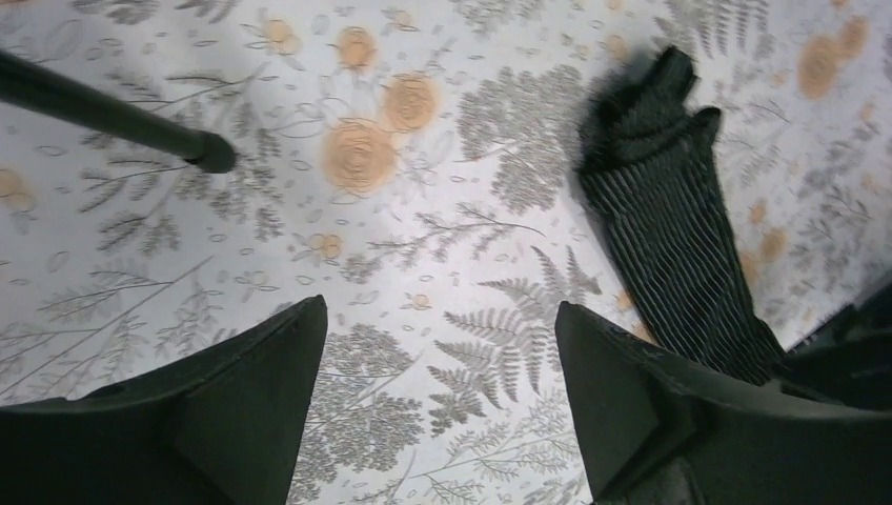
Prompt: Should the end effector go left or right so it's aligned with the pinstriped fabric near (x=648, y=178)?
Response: Should be right.

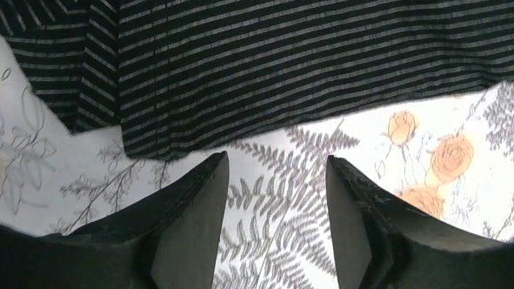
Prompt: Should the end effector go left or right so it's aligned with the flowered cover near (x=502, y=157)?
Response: Should be right.

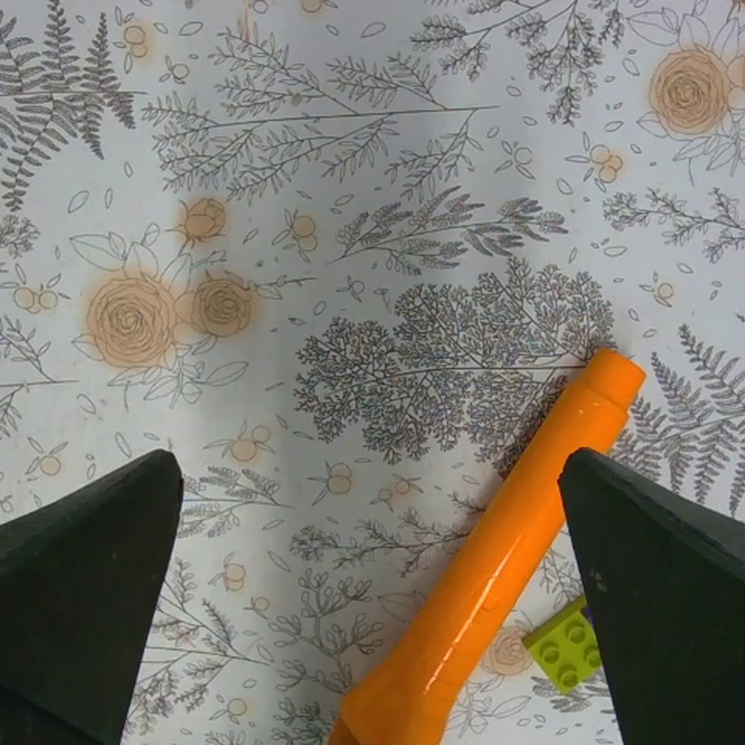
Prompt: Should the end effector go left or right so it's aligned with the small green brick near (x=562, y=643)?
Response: Should be right.

